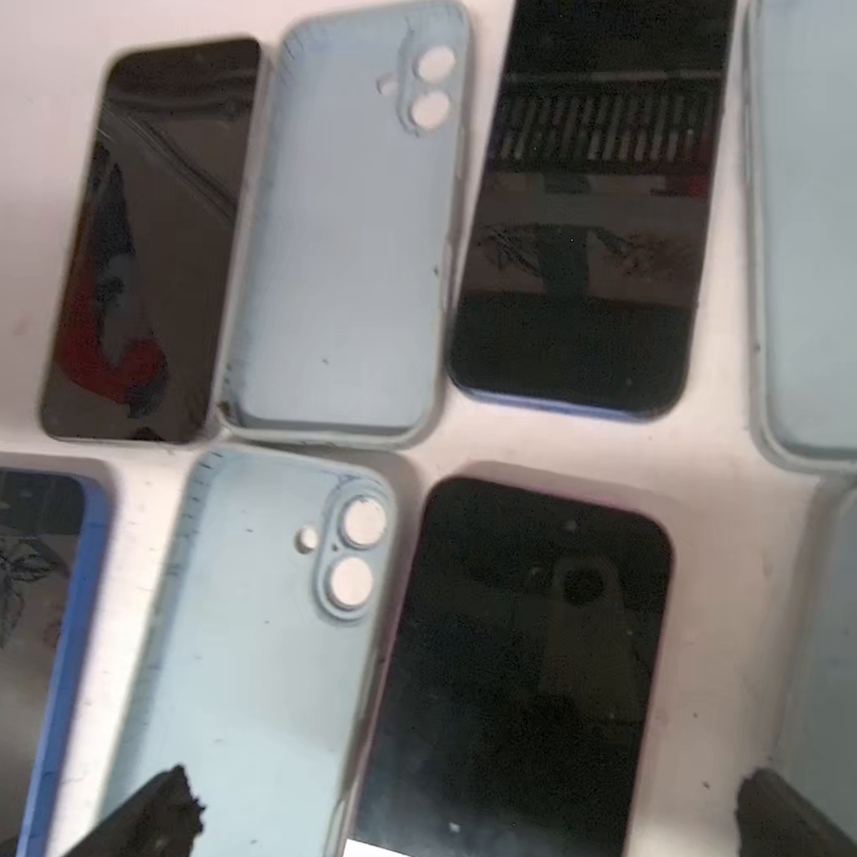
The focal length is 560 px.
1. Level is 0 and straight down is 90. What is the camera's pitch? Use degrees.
68°.
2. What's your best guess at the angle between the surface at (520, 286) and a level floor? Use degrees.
0°.
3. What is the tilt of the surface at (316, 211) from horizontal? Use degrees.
1°.
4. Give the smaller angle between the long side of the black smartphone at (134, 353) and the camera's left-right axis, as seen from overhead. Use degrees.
84°.
